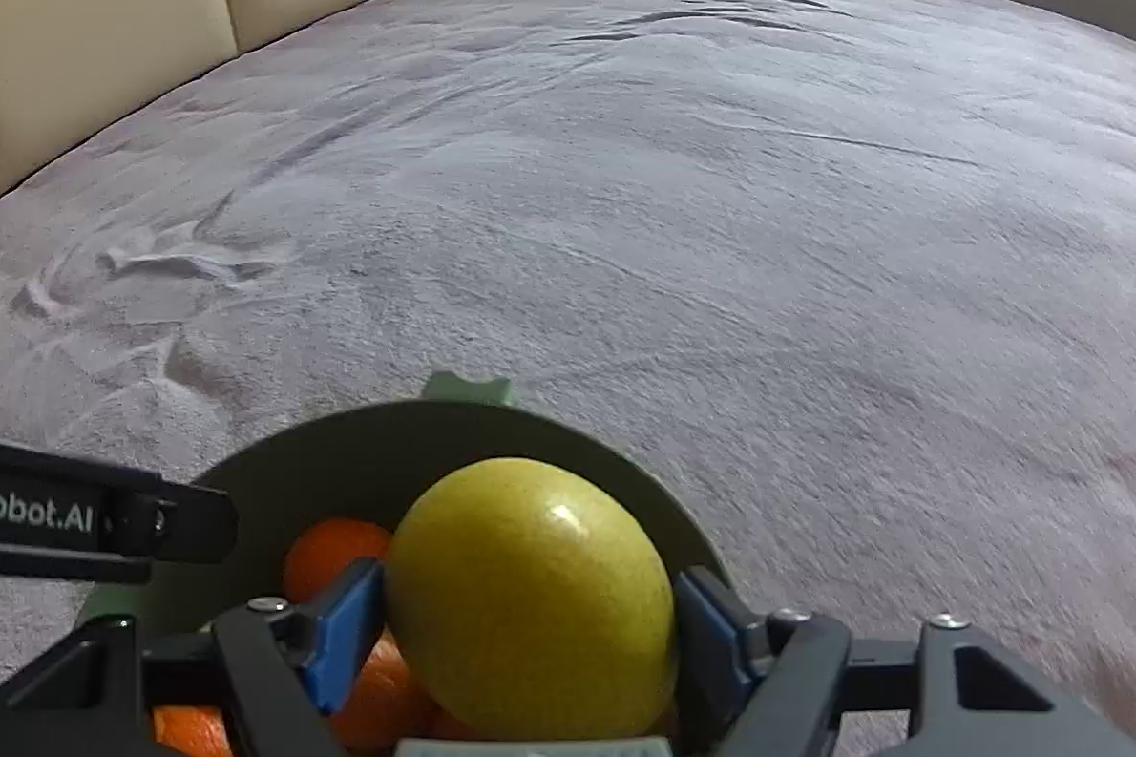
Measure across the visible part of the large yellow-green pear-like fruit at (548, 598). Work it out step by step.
Actual size ≈ 5.2 cm
Edge pixels: (387, 603), (673, 595)
Size in pixels = sqrt((673 - 387)^2 + (603 - 595)^2) = 286 px
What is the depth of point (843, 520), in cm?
26.1
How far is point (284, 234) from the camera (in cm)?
48.7
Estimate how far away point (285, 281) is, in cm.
43.4
